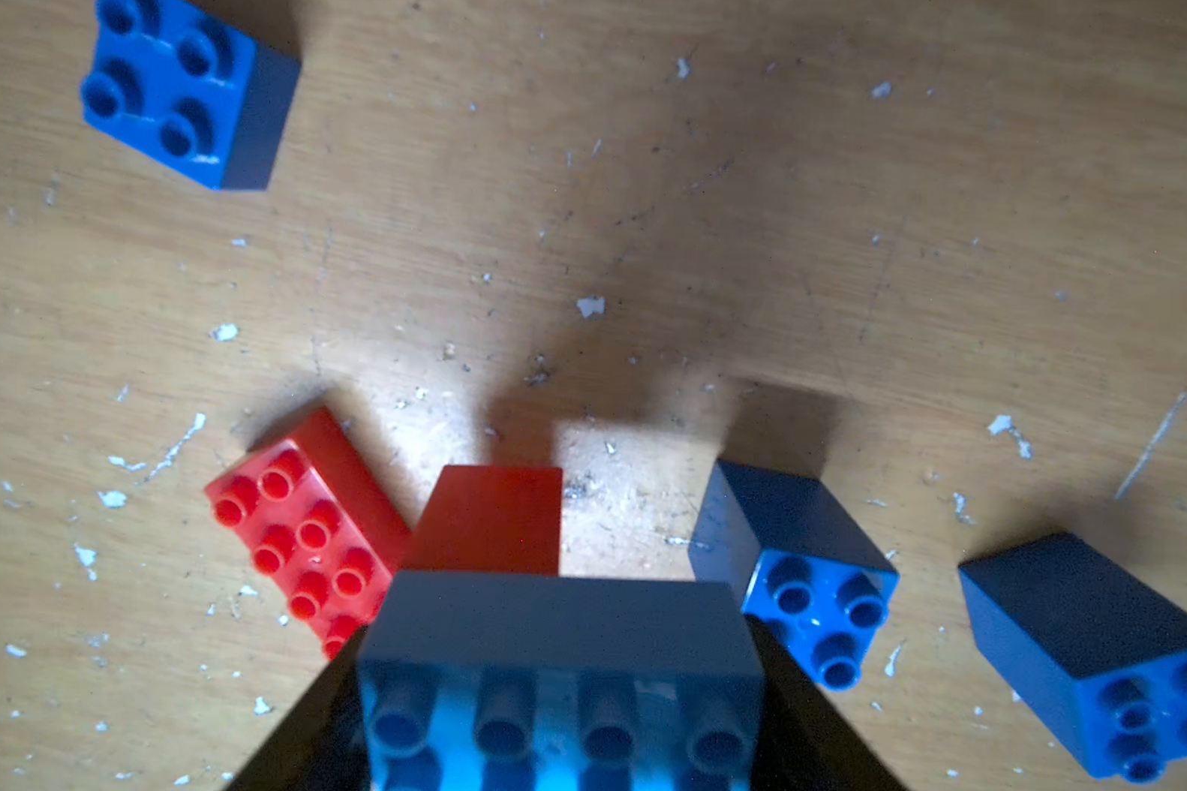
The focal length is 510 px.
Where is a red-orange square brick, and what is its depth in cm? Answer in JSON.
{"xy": [303, 503], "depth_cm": 13.7}
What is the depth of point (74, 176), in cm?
13.3
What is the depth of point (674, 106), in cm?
12.1
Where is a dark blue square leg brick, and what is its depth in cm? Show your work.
Position in the image: (188, 91)
Opposite edges: (147, 154), (218, 21)
Span in the image = √((218 - 147)² + (154 - 21)²) = 151 px
Actual span ≈ 3.1 cm
Distance from the camera = focal length · actual span / span in the image = 510 · 3.1 / 151 = 10.5 cm
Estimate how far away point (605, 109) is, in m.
0.122
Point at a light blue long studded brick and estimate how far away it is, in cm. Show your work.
Position in the image: (554, 694)
Opposite edges: (362, 693), (762, 693)
Span in the image = 762 - 362 = 400 px
Actual span ≈ 5.6 cm
Distance from the camera = focal length · actual span / span in the image = 510 · 5.6 / 400 = 7.1 cm
